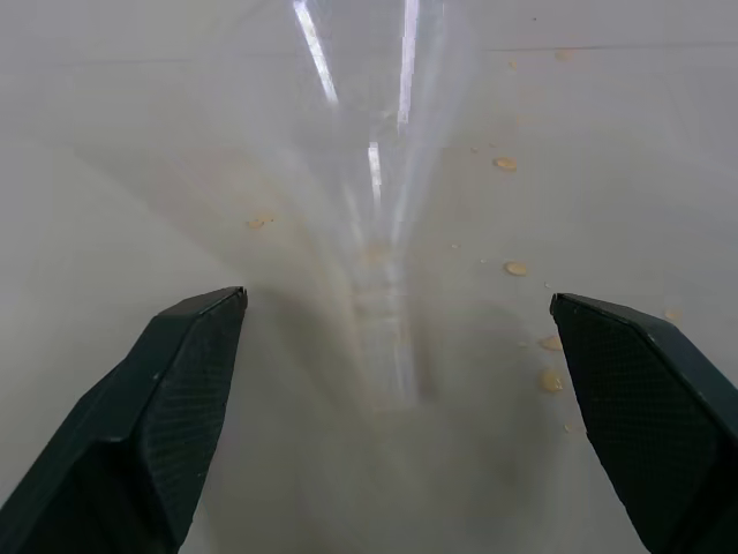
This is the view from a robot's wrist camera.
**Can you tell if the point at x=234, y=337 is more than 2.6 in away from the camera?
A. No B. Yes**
B

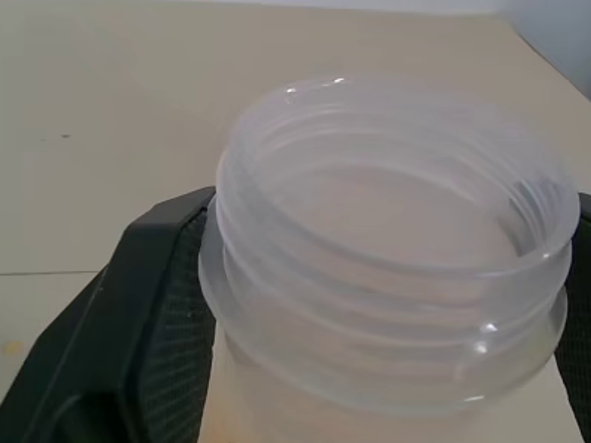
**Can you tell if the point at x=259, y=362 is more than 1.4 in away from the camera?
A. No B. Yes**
B

